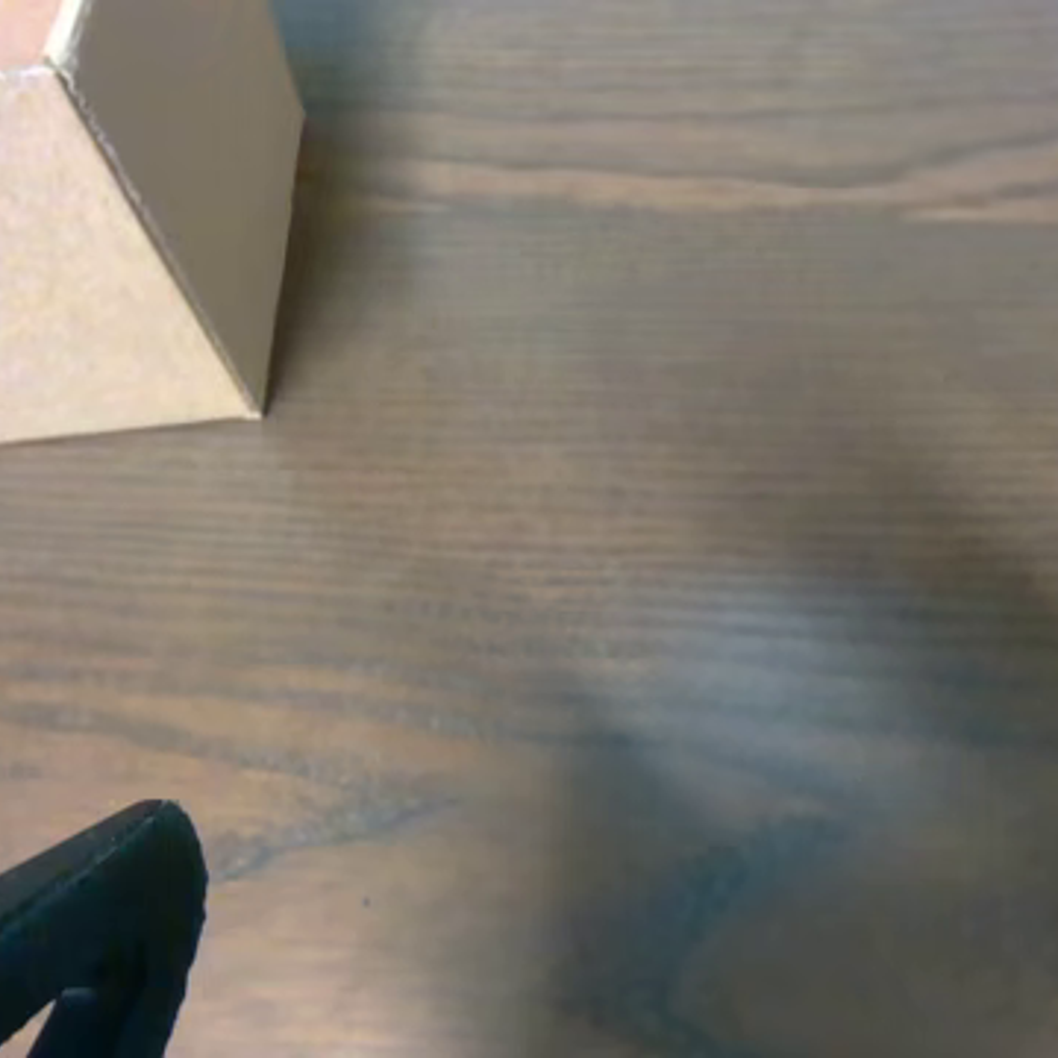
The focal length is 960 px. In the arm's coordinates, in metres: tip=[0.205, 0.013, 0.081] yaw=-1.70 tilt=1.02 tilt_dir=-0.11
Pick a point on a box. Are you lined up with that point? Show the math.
Box: at (10, 160)
Spot straight below the gripper: (668, 1005)
Offset right in the picture ≈ -0.123 m
Offset up in the picture ≈ 0.132 m
Picture right, in the arm's axes = (cos(yaw), sin(yaw)) = (cos(-1.70), sin(-1.70)) = (-0.129, -0.992)
Picture up, in the arm's axes = (-sin(yaw), cos(yaw)) = (0.992, -0.129)
Move = offset right × picture right + offset up × picture up = -0.123 × (-0.129, -0.992) + 0.132 × (0.992, -0.129) = (0.147, 0.105) m
New position = tip + move = (0.205, 0.013) + (0.147, 0.105) = (0.352, 0.118) m
Distance to move = √(0.147² + 0.105²) = 0.181 m
Lined up (within 0.02 m)? 0.181 ≥ 0.02, so no
